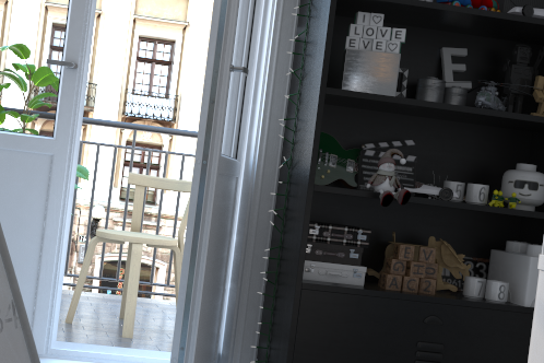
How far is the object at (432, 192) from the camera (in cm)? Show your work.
Edges: (401, 187), (453, 195)
True size ≈ 17.1 cm
Size in the image = √((453 - 401)² + (195 - 187)²) = 53 px
Focal length ≈ 970 px
Depth = focal length × true size / size in the image = 970 × 17.1 / 53 = 313.0 cm
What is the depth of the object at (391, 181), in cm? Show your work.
Edges: (388, 149), (388, 205)
True size ≈ 17.5 cm
Size in the image = 205 - 149 = 56 px
Depth = focal length × true size / size in the image = 970 × 17.5 / 56 = 303.1 cm
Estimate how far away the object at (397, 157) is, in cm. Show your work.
Edges: (358, 164), (415, 164)
True size ≈ 19.1 cm
Size in the image = 415 - 358 = 57 px
Depth = focal length × true size / size in the image = 970 × 19.1 / 57 = 325.0 cm
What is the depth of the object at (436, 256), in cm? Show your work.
Edges: (384, 252), (469, 270)
True size ≈ 29.1 cm
Size in the image = √((469 - 384)² + (270 - 252)²) = 87 px
Depth = focal length × true size / size in the image = 970 × 29.1 / 87 = 324.4 cm
